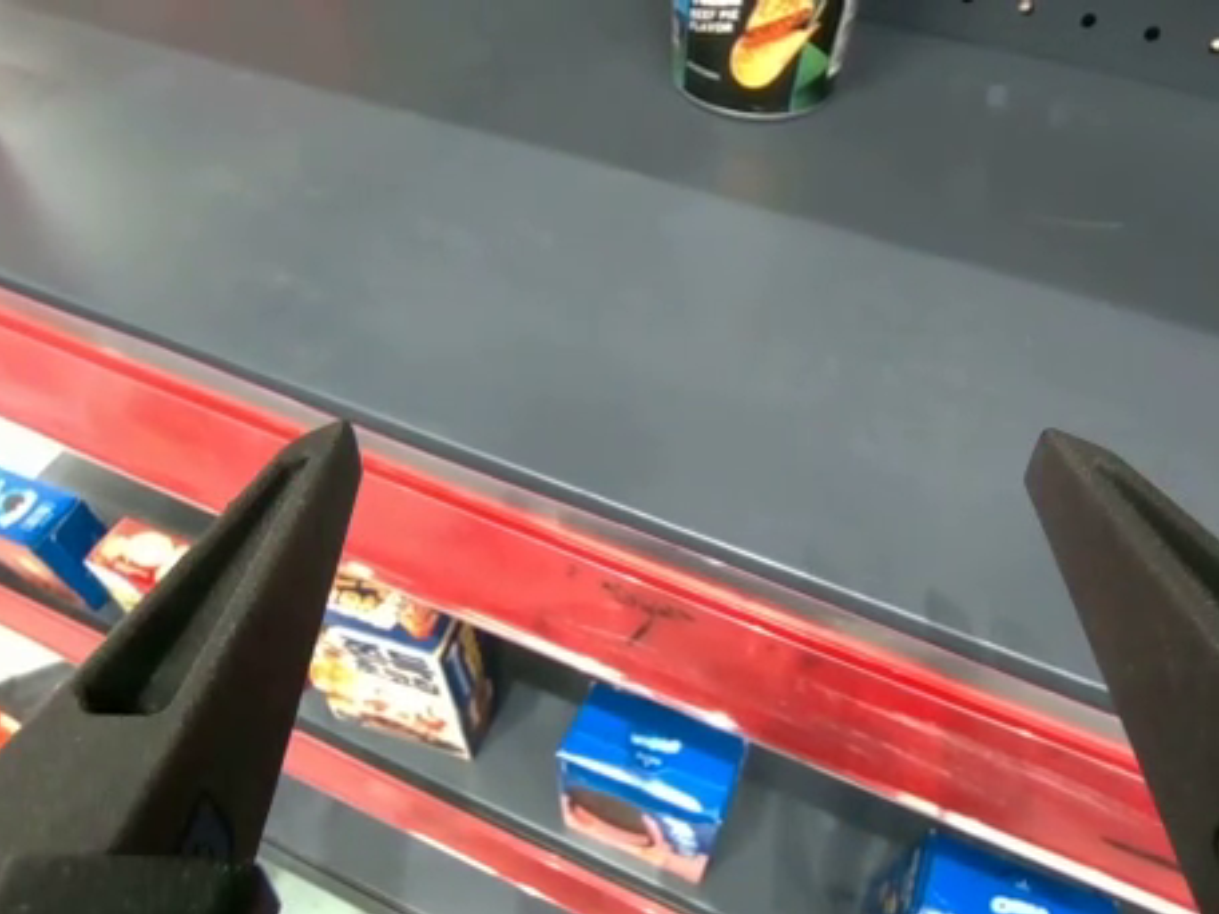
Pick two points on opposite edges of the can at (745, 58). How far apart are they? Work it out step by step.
Real size ≈ 6.1 cm
Edge pixels: (674, 58), (840, 58)
Size in the image = 840 - 674 = 166 px
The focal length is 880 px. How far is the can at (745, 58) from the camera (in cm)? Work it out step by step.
Depth = focal length * real size / size in the image = 880 * 6.1 / 166 = 32.3 cm
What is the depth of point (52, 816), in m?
0.066
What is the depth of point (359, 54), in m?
0.344
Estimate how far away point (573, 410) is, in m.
0.238
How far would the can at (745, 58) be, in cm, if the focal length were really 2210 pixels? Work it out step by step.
Depth = focal length * real size / size in the image = 2210 * 6.1 / 166 = 81.2 cm
